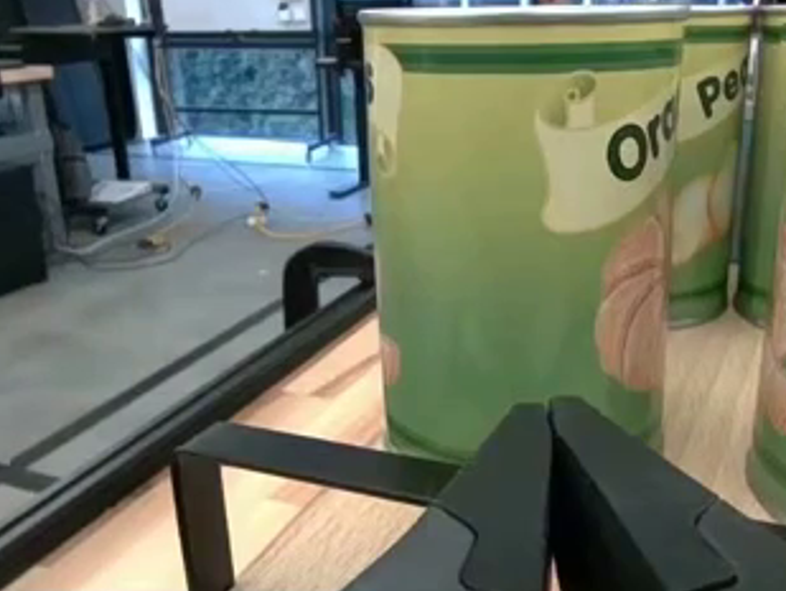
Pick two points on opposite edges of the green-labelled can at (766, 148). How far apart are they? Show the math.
Real size ~ 9.7 cm
Edge pixels: (752, 319), (779, 6)
Apparent size = sqrt((779 - 752)**2 + (319 - 6)**2) = 314 px
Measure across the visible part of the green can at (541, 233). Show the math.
Real size ~ 6.0 cm
Edge pixels: (378, 236), (668, 231)
Apparent size = sqrt((668 - 378)**2 + (236 - 231)**2) = 290 px
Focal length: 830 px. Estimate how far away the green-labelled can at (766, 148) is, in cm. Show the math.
Depth = focal length * real size / apparent size = 830 * 9.7 / 314 = 25.6 cm
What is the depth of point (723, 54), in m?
0.245
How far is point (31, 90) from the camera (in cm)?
351.3
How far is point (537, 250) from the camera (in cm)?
15.7
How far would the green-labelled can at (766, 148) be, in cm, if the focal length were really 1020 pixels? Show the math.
Depth = focal length * real size / apparent size = 1020 * 9.7 / 314 = 31.5 cm
